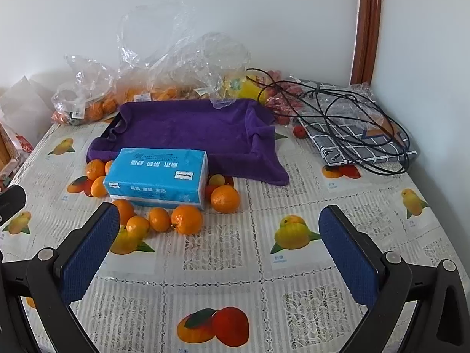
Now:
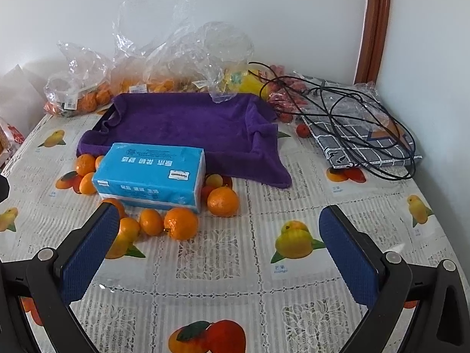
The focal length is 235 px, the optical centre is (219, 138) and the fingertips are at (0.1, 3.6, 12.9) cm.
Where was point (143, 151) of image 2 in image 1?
[150, 155]
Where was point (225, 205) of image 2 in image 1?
[227, 202]
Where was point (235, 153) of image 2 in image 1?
[235, 154]
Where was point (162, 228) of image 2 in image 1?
[170, 224]
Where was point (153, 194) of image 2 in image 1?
[160, 194]
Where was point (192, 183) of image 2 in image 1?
[196, 183]
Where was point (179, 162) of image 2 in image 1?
[183, 164]
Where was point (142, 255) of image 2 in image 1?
[151, 250]
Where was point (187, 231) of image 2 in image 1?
[192, 226]
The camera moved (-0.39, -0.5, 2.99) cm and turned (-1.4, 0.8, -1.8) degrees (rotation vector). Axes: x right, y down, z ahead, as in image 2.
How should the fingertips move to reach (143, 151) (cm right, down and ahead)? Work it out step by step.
In image 1: (150, 155)
Lens distortion: small
With the camera's turn undone = (150, 155) rotated by (1.4, -0.8, 1.8) degrees = (146, 147)
Disparity in y = 147 - 151 = -4 px, too small to triangulate
Depth by eye ≈ 33.9 cm
Right of the camera ≈ -11.4 cm
Down from the camera ≈ 2.0 cm
Offset = (right, down, depth) - fingertips = (-11.4, 2.0, 33.9) - (0.1, 3.6, 12.9) = (-11.5, -1.6, 21.0) cm
Between the fingers? no
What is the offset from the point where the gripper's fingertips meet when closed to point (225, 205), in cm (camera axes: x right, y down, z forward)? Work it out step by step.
In image 1: (227, 202)
Lens distortion: small
With the camera's turn undone = (227, 202) rotated by (1.4, -0.8, 1.8) degrees = (222, 196)
Disparity in y = 196 - 205 = -9 px, too small to triangulate
Depth by eye ≈ 30.4 cm
Right of the camera ≈ 0.8 cm
Down from the camera ≈ 8.9 cm
Offset = (right, down, depth) - fingertips = (0.8, 8.9, 30.4) - (0.1, 3.6, 12.9) = (0.7, 5.3, 17.5) cm
Between the fingers? no
